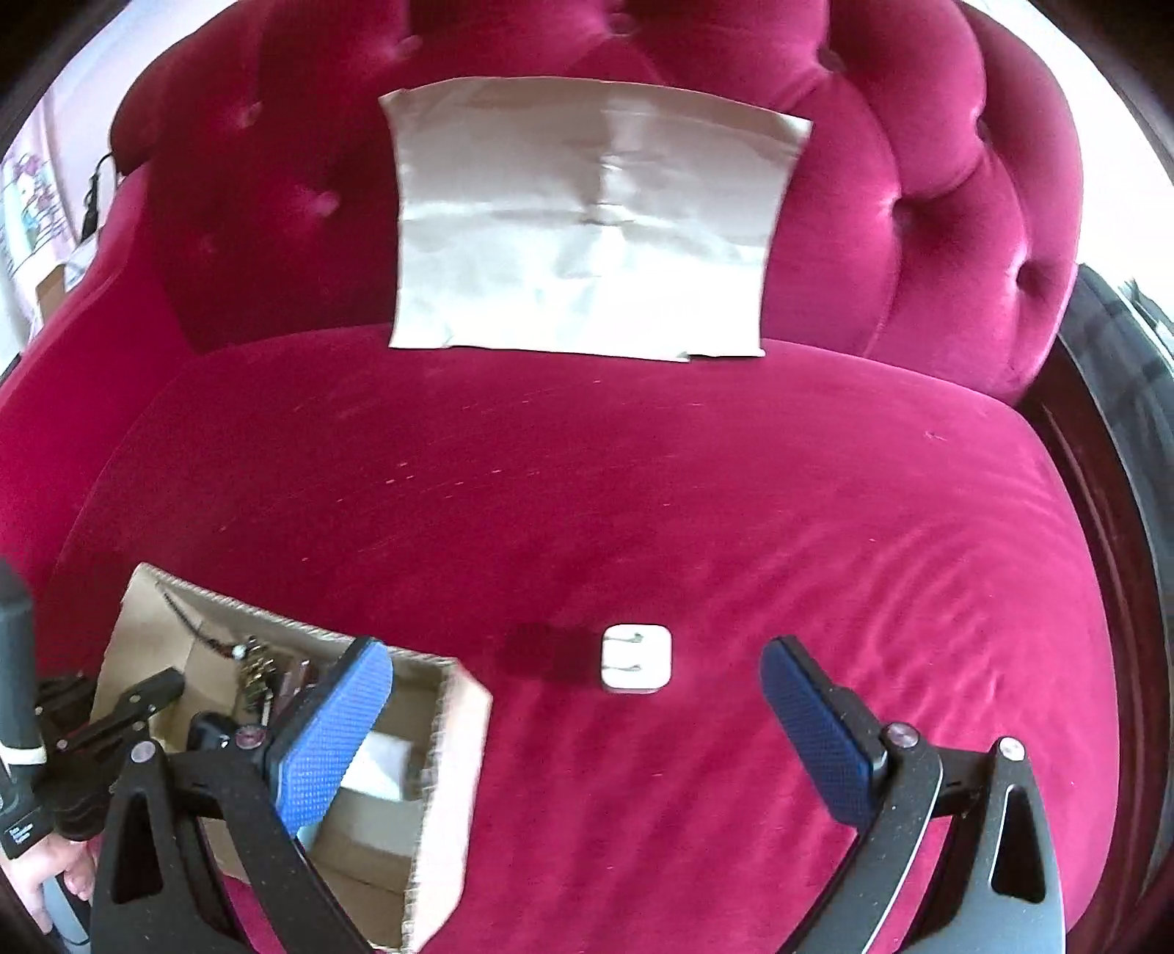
Q: Can I get the width of the small white plug? Use cm. Number only.
A: 3.0
Q: How far apart, point to point, are the box located at [452, 742] and the small white plug located at [635, 659]? Use cm. Number only.
A: 8.3
